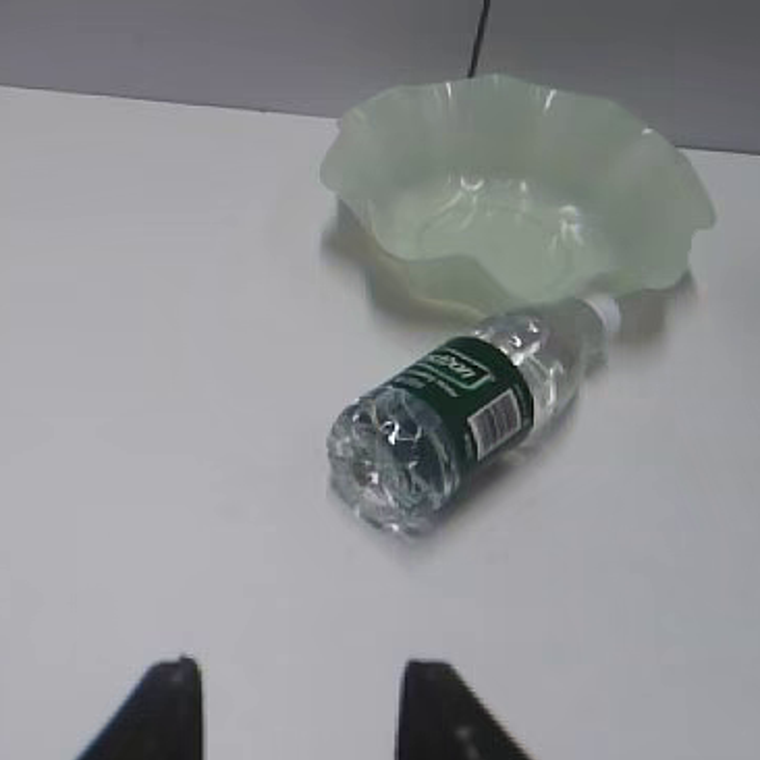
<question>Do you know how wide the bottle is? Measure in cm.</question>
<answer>5.9 centimetres.</answer>
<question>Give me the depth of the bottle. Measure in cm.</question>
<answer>43.4 centimetres.</answer>
